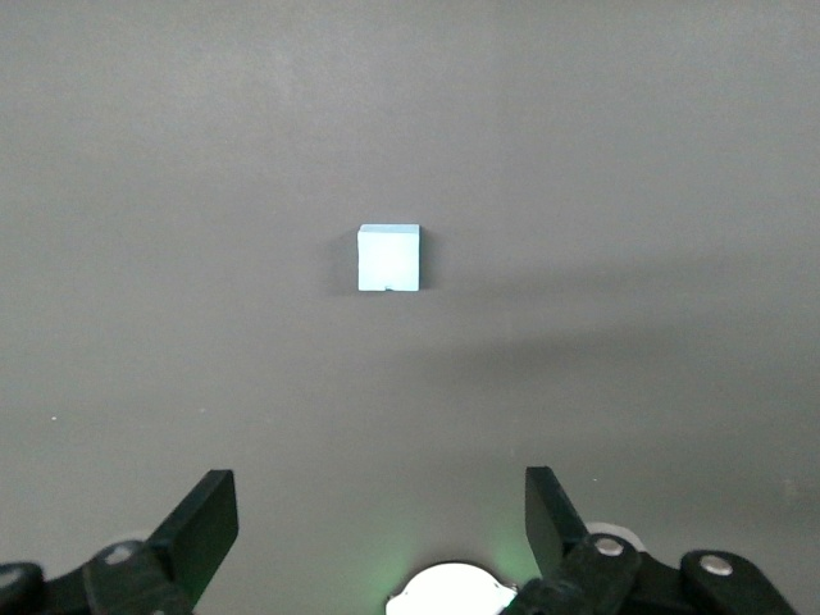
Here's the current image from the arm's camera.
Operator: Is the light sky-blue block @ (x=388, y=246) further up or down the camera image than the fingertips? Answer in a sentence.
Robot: In the camera image, the light sky-blue block @ (x=388, y=246) appears further up.
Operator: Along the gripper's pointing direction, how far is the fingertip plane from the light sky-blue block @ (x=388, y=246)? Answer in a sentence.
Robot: The axial distance from the jaws to the light sky-blue block @ (x=388, y=246) is 34.8 centimetres.
